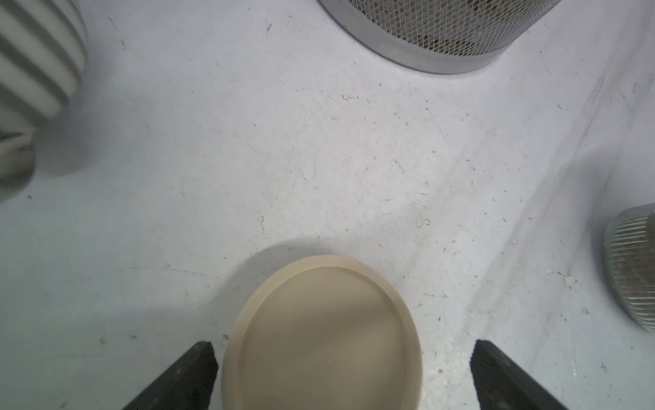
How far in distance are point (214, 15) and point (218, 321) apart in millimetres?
151

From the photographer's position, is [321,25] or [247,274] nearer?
[247,274]

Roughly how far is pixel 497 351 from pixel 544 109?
0.19m

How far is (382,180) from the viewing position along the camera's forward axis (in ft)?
0.49

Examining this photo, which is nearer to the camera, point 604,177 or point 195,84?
point 195,84

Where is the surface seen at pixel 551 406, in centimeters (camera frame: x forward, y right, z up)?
(6.3, 5.4, -4.6)

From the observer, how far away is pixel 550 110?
0.20 m

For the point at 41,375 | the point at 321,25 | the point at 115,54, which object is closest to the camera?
the point at 41,375

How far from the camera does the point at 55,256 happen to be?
0.354ft

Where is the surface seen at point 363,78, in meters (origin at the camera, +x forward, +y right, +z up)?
(0.164, 0.022, 0.073)

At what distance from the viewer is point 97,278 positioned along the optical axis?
0.11 metres

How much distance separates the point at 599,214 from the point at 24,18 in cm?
30.5

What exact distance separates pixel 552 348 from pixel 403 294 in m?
0.09

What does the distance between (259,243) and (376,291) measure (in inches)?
2.21

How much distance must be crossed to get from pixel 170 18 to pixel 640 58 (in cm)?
39.6

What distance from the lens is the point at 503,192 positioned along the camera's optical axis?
0.17 metres

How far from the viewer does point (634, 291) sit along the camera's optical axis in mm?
154

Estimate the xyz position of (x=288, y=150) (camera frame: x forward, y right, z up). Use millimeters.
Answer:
(141, -20, 27)

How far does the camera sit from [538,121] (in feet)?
0.62

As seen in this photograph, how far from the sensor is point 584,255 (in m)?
0.17

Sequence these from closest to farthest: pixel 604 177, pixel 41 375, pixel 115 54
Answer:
pixel 41 375 → pixel 115 54 → pixel 604 177

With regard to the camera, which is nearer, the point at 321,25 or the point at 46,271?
the point at 46,271

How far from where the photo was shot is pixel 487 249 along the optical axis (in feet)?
0.50
